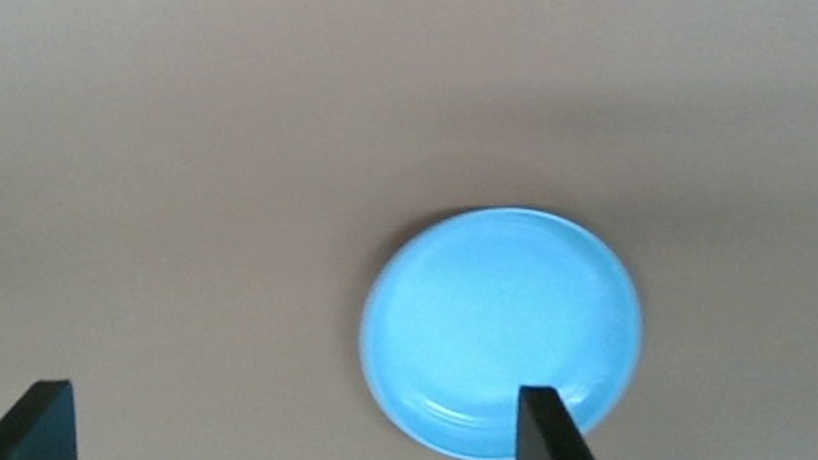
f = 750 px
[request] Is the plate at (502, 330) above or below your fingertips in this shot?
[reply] The plate at (502, 330) appears above the fingertips in the shot.
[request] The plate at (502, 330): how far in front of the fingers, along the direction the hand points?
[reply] 37.3 cm from the fingertips.
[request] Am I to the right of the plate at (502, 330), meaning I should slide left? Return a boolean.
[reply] False
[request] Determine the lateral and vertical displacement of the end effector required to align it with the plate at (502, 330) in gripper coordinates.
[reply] Move the gripper 12.4 cm right and 13.2 cm down.
